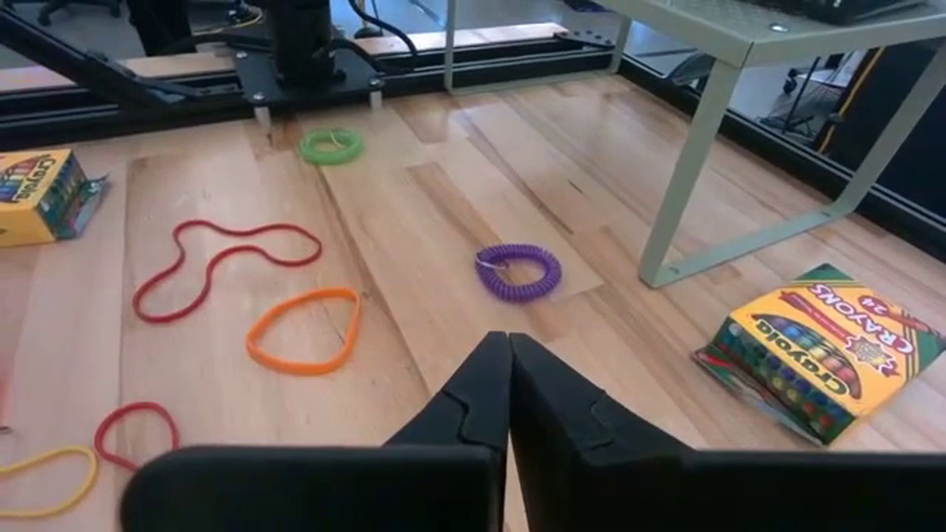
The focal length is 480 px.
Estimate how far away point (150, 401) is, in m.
0.23
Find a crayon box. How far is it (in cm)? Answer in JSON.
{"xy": [816, 349], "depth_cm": 24.7}
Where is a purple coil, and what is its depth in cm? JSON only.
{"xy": [494, 256], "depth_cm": 31.6}
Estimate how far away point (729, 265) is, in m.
0.33
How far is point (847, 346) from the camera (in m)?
0.25
